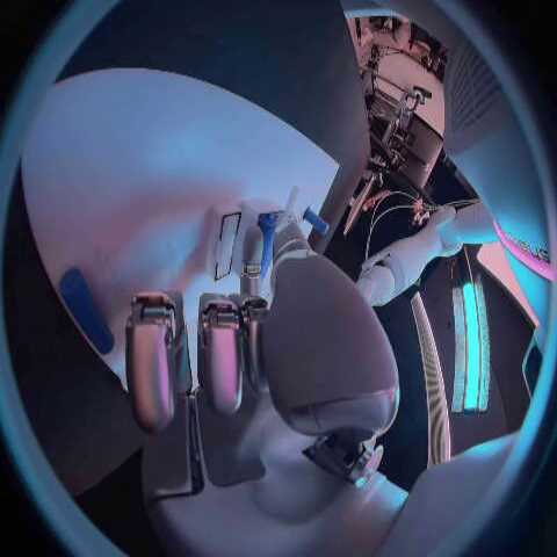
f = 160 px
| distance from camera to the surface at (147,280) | 9 centimeters. |
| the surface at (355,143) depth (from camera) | 29 centimeters. |
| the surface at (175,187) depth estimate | 8 centimeters. |
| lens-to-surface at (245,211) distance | 12 centimeters. |
